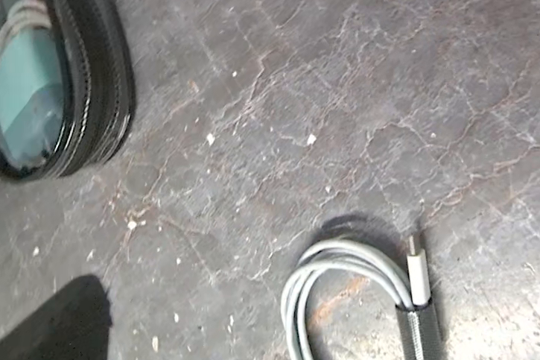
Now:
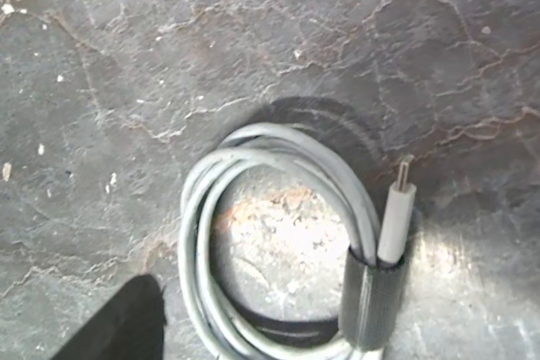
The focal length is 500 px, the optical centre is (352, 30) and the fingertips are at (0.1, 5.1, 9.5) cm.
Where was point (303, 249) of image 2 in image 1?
[371, 321]
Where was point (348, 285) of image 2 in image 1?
[402, 331]
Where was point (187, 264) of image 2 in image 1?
out of view
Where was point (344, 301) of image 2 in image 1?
[403, 344]
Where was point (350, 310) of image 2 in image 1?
[408, 348]
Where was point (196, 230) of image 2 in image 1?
[297, 334]
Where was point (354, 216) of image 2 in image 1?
[392, 282]
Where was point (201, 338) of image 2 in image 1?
out of view
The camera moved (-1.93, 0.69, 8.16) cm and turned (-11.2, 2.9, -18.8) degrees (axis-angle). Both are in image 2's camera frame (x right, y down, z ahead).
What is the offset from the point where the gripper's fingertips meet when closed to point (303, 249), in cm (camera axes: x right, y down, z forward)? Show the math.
Same point in image 1: (371, 321)
Lens distortion: small, but non-square pixels can throw off triangulation
Estimated depth ≈ 14.6 cm
Right of the camera ≈ -1.4 cm
Down from the camera ≈ 6.0 cm
From the fingertips = (right, down, depth) - fingertips = (-1.4, 6.0, 14.6) - (0.1, 5.1, 9.5) = (-1.5, 0.9, 5.1) cm
Between the fingers? no
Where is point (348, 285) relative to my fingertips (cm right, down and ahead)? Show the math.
Same point in image 1: (402, 331)
Lens distortion: small, but non-square pixels can throw off triangulation
Estimated depth ≈ 13.0 cm
Right of the camera ≈ -0.1 cm
Down from the camera ≈ 6.2 cm
From the fingertips = (right, down, depth) - fingertips = (-0.1, 6.2, 13.0) - (0.1, 5.1, 9.5) = (-0.2, 1.1, 3.5) cm
Between the fingers? no
